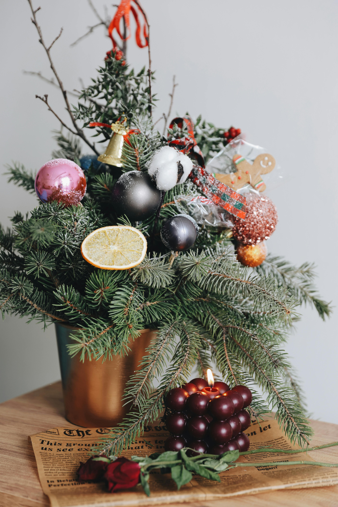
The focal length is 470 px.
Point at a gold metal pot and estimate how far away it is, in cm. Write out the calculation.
Location: (98, 380)
Opposite edges: (73, 423), (143, 329)
Size in pixels = sqrt((143 - 73)**2 + (423 - 329)**2) = 117 px
Physical size ~ 12.5 cm
Depth = focal length * physical size / size in pixels = 470 * 12.5 / 117 = 50.2 cm
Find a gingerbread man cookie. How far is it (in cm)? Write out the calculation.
Location: (248, 172)
Opposite edges: (221, 181), (275, 162)
Size in pixels = sqrt((275 - 221)**2 + (181 - 162)**2) = 57 px
Physical size ~ 6.9 cm
Depth = focal length * physical size / size in pixels = 470 * 6.9 / 57 = 56.9 cm
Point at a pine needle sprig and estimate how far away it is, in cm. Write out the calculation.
Location: (158, 397)
Opposite edges: (108, 454), (196, 336)
Size in pixels = sqrt((196 - 108)**2 + (454 - 336)**2) = 147 px
Physical size ~ 14.9 cm
Depth = focal length * physical size / size in pixels = 470 * 14.9 / 147 = 47.6 cm
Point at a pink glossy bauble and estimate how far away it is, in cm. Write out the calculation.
Location: (61, 182)
Opposite edges: (35, 179), (86, 185)
Size in pixels = sqrt((86 - 35)**2 + (185 - 179)**2) = 51 px
Physical size ~ 5.3 cm
Depth = focal length * physical size / size in pixels = 470 * 5.3 / 51 = 48.8 cm
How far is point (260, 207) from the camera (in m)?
0.538
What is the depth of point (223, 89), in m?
0.767
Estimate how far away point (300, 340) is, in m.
0.765
